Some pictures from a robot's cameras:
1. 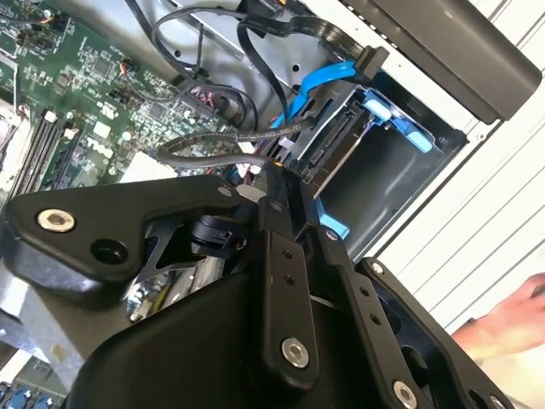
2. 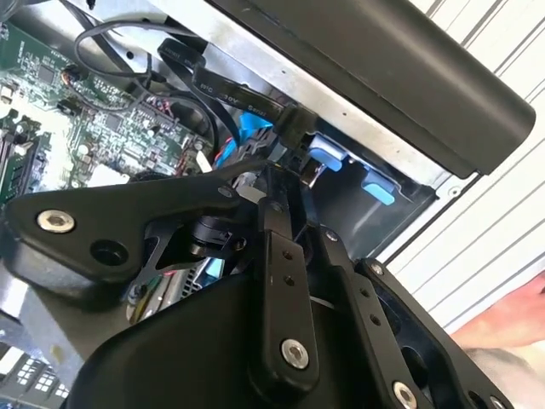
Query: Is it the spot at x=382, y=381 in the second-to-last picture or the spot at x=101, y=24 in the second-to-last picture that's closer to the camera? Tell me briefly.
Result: The spot at x=382, y=381 in the second-to-last picture, I think.
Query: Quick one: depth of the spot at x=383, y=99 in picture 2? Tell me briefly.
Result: 127 millimeters.
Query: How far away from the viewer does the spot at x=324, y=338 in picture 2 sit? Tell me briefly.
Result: The camera is 82 millimeters from the spot at x=324, y=338 in picture 2.
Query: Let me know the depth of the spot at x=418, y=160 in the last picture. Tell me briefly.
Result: Around 139 millimeters.
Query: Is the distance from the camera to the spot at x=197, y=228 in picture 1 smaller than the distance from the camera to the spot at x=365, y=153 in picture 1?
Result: yes
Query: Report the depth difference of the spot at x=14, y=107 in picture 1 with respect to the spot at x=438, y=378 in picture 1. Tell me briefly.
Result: 221 millimeters.
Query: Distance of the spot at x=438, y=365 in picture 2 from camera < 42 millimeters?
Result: no
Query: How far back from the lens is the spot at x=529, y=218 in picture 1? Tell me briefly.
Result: Close to 386 millimeters.
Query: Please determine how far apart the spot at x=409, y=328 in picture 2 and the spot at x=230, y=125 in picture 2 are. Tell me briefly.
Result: They're about 145 millimeters apart.
